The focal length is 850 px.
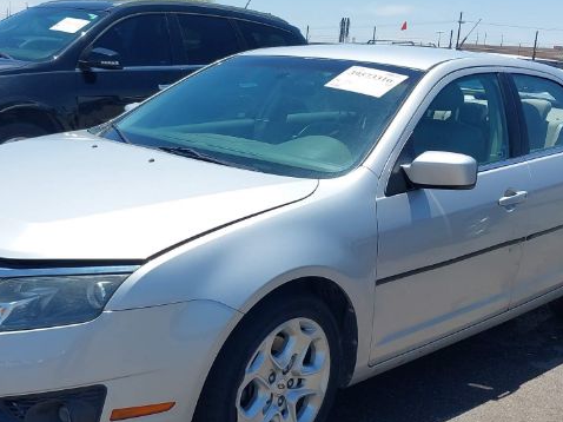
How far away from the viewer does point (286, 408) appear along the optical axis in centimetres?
335

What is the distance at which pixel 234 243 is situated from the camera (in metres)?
3.05

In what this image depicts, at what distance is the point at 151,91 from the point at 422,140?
154 inches

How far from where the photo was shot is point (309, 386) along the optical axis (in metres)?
3.44

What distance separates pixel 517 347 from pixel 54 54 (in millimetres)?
4239

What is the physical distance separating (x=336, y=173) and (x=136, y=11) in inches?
174

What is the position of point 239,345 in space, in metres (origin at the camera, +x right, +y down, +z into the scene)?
(-0.15, 0.48, 3.05)

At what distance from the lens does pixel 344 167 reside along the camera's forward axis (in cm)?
370

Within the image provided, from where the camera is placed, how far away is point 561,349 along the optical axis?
17.1 ft

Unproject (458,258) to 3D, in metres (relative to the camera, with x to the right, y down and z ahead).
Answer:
(0.82, 0.22, 4.05)

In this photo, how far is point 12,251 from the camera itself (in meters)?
2.79

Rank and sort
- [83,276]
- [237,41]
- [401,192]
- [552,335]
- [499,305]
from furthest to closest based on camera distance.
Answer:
[237,41] → [552,335] → [499,305] → [401,192] → [83,276]

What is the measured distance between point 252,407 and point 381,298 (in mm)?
782

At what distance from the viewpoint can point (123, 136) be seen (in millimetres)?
4303

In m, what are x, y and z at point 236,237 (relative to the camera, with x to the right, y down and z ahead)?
(-0.16, 0.10, 3.06)

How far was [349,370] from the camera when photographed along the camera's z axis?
367 centimetres

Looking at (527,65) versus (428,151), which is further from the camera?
(527,65)

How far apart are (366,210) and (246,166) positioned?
0.55 metres

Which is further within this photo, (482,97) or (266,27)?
(266,27)

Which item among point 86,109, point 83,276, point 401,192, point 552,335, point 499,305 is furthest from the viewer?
point 86,109

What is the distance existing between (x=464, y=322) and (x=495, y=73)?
1.36 m

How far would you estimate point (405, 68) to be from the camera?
167 inches

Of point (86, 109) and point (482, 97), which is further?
point (86, 109)
